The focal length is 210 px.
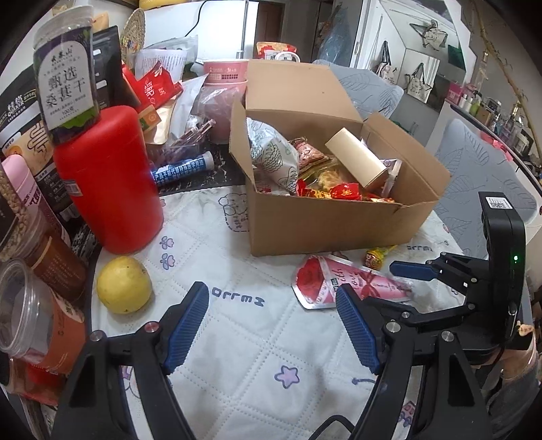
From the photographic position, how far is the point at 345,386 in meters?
0.138

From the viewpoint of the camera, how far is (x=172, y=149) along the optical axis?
0.287m

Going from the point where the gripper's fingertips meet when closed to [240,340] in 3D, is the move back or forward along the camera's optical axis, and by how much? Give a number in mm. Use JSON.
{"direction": "forward", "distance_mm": 34}

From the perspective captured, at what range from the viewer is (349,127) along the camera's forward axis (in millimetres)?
348

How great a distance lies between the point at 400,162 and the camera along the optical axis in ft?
0.826

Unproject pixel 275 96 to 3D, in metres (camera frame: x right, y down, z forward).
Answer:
(0.011, -0.247, 0.330)

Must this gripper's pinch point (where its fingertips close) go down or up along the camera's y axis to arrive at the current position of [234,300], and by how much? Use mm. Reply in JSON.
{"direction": "down", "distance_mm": 34}

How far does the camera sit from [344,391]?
0.135 m

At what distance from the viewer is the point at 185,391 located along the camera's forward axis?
0.125 metres

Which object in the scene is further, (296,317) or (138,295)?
(296,317)

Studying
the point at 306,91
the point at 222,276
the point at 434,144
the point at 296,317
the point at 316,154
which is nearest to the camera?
the point at 296,317

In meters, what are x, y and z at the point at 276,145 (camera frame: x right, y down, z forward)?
(0.007, -0.099, 0.231)

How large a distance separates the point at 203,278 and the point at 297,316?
0.332 feet

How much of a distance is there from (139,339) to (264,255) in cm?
16.8

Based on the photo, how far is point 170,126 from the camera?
0.289 meters

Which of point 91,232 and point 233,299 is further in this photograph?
point 91,232

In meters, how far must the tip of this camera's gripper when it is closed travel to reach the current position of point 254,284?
0.076

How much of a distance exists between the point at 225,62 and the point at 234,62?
0.016 meters

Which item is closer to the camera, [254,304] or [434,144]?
[254,304]

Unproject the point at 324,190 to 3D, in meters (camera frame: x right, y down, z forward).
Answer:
(0.077, -0.054, 0.282)

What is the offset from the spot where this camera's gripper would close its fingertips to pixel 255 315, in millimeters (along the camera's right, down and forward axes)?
(-13, 45, 51)

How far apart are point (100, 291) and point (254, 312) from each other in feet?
0.483

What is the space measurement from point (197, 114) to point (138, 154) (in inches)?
6.44

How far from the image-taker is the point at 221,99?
255 mm

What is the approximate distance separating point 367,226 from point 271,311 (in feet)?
0.425

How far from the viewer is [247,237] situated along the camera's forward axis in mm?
240

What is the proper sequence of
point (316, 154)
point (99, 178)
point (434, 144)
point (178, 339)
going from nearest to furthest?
1. point (178, 339)
2. point (99, 178)
3. point (316, 154)
4. point (434, 144)
